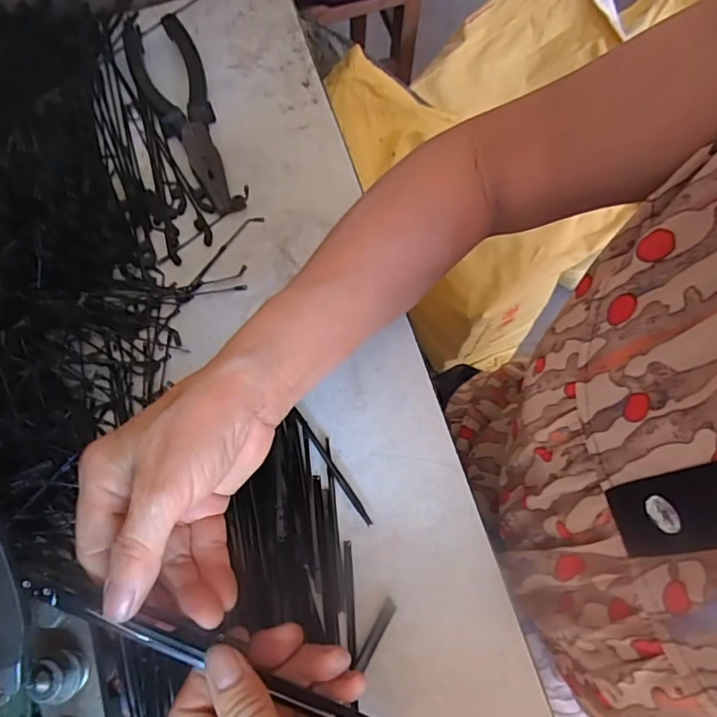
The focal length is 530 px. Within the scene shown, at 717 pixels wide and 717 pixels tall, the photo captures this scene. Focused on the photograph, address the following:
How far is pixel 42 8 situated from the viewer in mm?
444

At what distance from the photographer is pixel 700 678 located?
0.198 metres

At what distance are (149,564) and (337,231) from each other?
188 mm

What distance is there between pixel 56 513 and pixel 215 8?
42.9 centimetres

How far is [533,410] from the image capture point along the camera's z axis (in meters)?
0.290

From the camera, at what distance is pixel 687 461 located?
0.206 meters

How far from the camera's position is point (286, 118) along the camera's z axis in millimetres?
422

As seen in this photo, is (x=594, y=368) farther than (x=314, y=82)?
No

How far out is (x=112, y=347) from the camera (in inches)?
13.41

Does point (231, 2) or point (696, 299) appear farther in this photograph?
point (231, 2)

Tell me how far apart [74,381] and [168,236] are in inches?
4.86

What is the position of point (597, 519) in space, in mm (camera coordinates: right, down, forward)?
(108, 75, 246)

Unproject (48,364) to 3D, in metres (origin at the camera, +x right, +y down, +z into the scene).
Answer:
(-0.194, 0.005, 0.312)

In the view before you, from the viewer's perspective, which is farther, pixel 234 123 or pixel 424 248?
pixel 234 123

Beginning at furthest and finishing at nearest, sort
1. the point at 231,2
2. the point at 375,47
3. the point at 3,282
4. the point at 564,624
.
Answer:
the point at 375,47, the point at 231,2, the point at 3,282, the point at 564,624

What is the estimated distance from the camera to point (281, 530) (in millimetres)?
294

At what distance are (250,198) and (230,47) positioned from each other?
0.489 feet

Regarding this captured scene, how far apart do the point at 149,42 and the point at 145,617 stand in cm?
43.6

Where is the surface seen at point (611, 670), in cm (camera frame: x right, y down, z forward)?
(11.0, 13.8, 23.1)

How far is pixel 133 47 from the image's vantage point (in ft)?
1.415

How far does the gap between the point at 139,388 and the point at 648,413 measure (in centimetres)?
28.2

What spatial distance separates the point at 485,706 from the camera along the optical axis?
0.881 feet

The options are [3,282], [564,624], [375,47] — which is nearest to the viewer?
[564,624]
